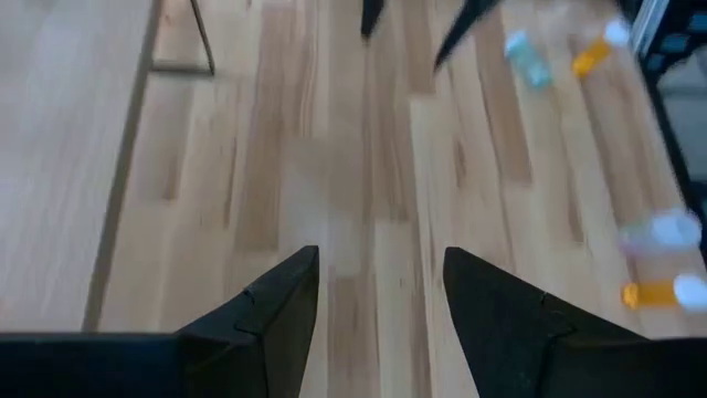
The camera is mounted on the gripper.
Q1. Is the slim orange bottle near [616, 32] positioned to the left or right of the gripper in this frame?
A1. right

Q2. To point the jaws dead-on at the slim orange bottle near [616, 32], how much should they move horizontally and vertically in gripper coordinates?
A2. right: 0.276 m, up: 0.098 m

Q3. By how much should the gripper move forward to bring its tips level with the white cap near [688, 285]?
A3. around 0.163 m

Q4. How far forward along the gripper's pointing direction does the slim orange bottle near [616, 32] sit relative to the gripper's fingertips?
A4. around 0.334 m

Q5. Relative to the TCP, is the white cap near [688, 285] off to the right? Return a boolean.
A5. true

